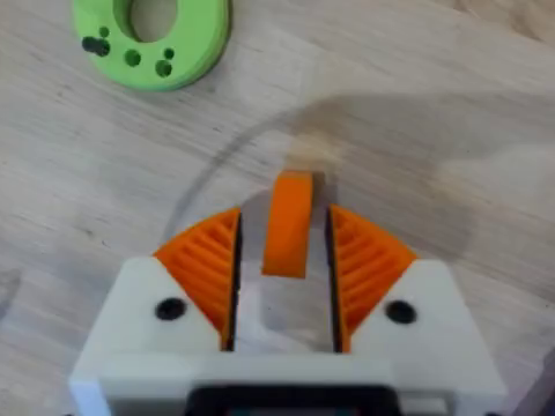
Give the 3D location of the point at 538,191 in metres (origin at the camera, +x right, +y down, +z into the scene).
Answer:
(0.158, -0.010, 0.258)

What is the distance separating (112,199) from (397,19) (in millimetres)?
211

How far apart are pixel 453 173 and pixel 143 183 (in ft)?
0.644

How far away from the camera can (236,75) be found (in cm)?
26.1

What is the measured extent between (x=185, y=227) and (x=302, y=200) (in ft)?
0.352

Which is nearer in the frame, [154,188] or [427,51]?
[427,51]

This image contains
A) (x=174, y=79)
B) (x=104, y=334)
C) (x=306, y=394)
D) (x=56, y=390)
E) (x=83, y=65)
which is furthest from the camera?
(x=56, y=390)

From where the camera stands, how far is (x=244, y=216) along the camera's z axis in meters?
0.275

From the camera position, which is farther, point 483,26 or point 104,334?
point 483,26

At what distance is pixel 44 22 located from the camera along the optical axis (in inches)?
10.40

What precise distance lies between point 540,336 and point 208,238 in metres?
0.228

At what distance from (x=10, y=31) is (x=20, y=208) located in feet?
0.377

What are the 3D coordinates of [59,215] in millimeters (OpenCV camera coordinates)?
(-147, 5, 284)

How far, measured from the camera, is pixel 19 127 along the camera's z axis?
0.907 ft

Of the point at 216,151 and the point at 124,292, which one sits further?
the point at 216,151

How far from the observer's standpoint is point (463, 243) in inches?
10.50

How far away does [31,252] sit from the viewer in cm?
29.0

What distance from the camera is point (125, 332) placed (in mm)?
137

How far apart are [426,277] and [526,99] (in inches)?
6.08

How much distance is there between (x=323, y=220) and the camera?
10.62 inches

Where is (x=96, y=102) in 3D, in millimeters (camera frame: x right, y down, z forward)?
(-116, -68, 270)

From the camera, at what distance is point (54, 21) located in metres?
0.263

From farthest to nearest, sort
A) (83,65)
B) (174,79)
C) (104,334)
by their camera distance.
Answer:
(83,65)
(174,79)
(104,334)
